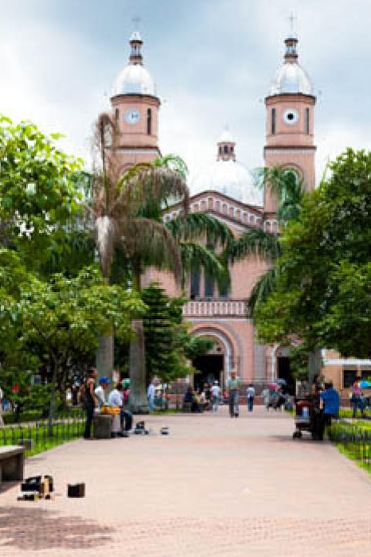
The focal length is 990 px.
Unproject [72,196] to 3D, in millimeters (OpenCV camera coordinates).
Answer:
(-1165, -852, 10215)

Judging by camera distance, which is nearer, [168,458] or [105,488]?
[105,488]

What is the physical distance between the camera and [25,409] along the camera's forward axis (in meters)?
33.9

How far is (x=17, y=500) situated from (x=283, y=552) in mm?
4053

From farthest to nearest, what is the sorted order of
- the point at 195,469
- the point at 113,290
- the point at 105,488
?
the point at 113,290, the point at 195,469, the point at 105,488

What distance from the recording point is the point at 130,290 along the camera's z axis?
2846cm

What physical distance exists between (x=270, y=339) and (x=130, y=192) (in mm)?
6801

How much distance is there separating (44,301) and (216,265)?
12576mm

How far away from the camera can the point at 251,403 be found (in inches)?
1658

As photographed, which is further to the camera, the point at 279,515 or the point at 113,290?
the point at 113,290

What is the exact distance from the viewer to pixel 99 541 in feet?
27.6

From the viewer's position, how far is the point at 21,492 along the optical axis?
1173 cm

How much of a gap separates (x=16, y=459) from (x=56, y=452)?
4.56m

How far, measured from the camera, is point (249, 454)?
17.4m

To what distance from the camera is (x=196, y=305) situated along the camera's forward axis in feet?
177

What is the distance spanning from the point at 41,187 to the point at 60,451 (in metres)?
8.77

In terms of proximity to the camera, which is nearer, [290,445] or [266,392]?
[290,445]

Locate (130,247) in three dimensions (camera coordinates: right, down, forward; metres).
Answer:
(-1.61, -0.93, 29.10)

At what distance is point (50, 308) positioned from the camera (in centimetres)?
2213

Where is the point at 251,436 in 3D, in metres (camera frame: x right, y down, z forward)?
(1.52, 3.65, 22.80)

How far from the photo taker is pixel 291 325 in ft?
75.5

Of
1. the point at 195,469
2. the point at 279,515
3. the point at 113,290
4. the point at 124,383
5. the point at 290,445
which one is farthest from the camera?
the point at 124,383

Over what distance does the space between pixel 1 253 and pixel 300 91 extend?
155ft
